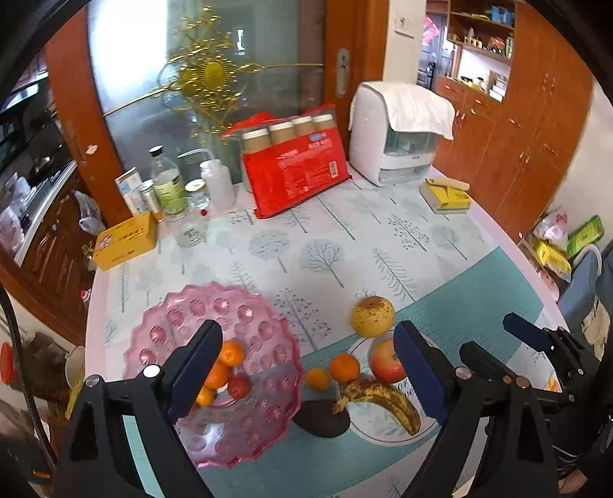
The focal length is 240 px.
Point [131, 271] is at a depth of 17.6in.
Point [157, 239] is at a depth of 20.1in.
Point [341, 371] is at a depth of 12.1in.
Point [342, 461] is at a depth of 9.6in.
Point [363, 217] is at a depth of 21.9in.
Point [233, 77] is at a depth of 17.2in.
